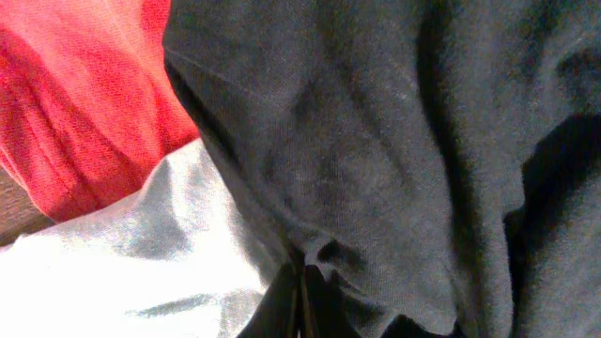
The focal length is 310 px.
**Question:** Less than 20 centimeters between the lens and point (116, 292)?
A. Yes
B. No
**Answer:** A

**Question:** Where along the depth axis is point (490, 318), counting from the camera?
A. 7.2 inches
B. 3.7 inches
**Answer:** B

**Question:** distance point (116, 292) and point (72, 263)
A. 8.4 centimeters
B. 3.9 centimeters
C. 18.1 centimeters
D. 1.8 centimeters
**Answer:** D

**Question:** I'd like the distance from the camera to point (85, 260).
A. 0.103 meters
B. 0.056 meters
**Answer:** A

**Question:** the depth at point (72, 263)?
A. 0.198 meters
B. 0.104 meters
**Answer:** B

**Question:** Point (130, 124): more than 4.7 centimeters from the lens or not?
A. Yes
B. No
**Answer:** A

